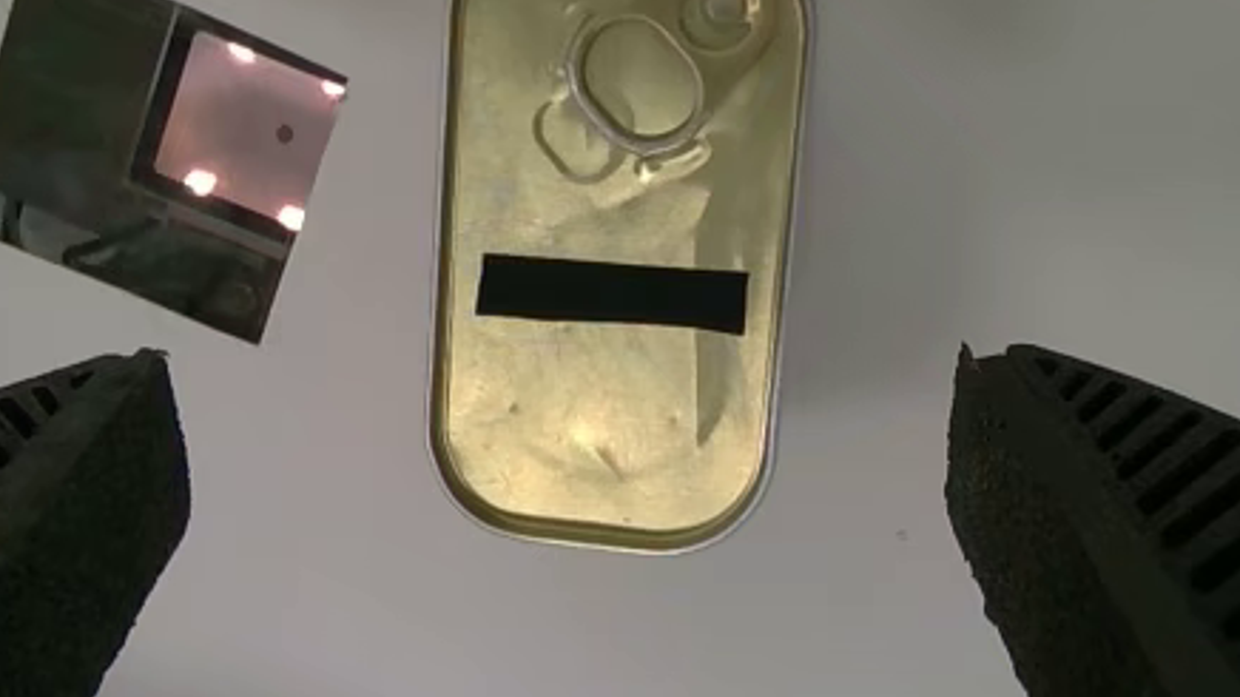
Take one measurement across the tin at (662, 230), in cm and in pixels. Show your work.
Physical span ≈ 5.5 cm
Endpoints: (441, 217), (790, 239)
Span in the image = √((790 - 441)² + (239 - 217)²) = 350 px
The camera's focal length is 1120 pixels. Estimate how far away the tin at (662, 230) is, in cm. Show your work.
Depth = focal length × physical span / span in the image = 1120 × 5.5 / 350 = 17.6 cm
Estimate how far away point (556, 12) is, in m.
0.170
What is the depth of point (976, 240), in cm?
21.9
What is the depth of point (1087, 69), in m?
0.212
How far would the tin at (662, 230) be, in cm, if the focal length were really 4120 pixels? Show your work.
Depth = focal length × physical span / span in the image = 4120 × 5.5 / 350 = 64.7 cm
